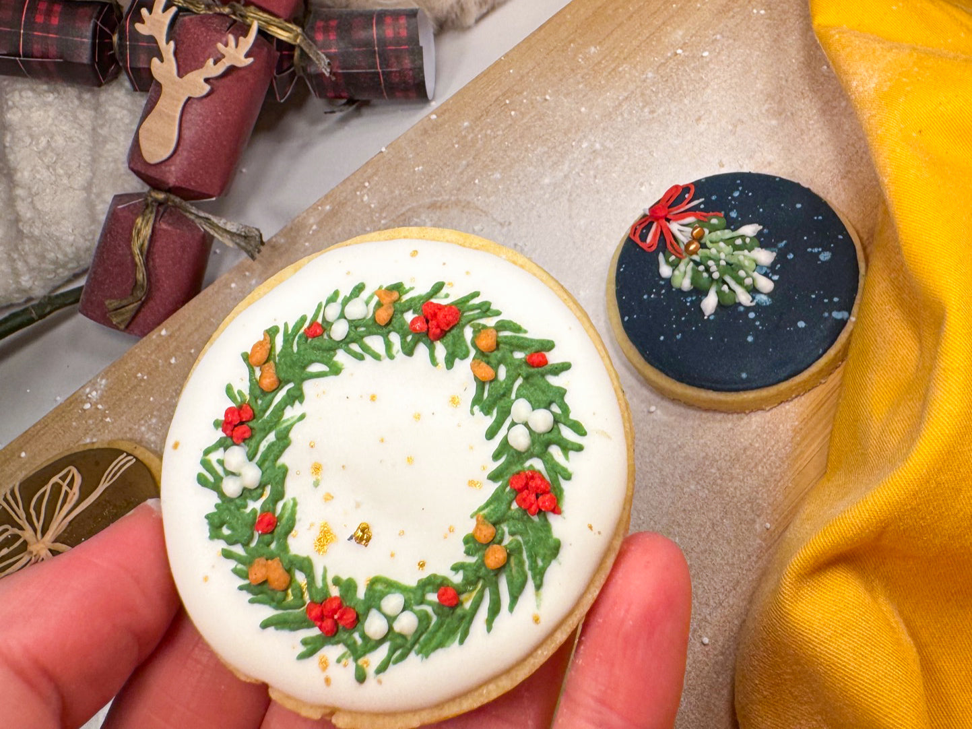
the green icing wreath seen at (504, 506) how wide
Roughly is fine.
61 millimeters
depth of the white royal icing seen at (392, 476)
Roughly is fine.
162 millimeters
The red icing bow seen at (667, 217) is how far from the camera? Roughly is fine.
208 millimeters
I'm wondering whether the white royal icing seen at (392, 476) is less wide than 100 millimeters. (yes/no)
Yes
